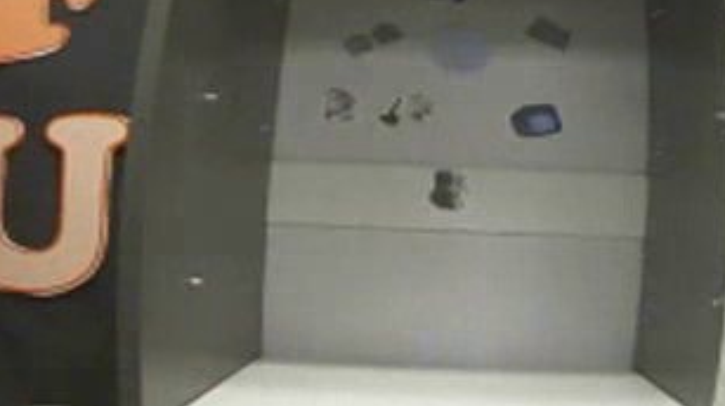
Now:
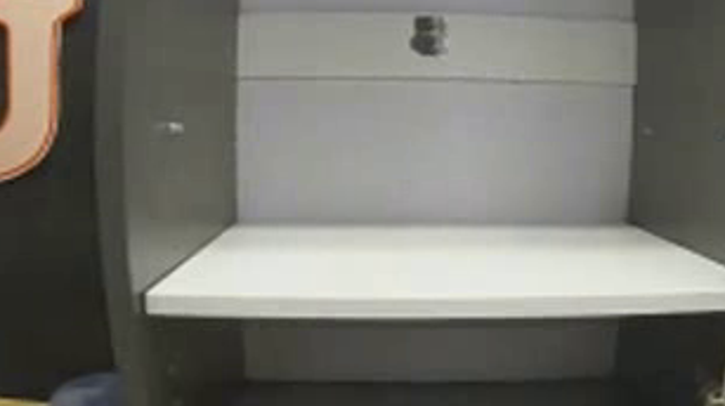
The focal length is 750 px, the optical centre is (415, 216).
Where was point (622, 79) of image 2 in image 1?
[632, 232]
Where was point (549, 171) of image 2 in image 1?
[558, 321]
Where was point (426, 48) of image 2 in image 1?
[444, 202]
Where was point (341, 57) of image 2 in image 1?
[364, 208]
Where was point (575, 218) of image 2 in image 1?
[581, 365]
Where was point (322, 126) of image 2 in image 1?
[344, 273]
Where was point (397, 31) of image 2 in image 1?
[418, 184]
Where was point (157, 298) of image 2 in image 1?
out of view
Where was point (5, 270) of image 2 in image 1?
[48, 374]
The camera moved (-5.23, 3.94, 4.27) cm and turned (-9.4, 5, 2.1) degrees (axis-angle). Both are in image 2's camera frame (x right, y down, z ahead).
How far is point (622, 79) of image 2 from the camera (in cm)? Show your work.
Match in image 1: (632, 232)
Lens distortion: too large to triangulate
Estimated depth: about 77.5 cm
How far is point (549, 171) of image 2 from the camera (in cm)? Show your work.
Match in image 1: (558, 321)
Lens distortion: too large to triangulate
Estimated depth: about 78.8 cm
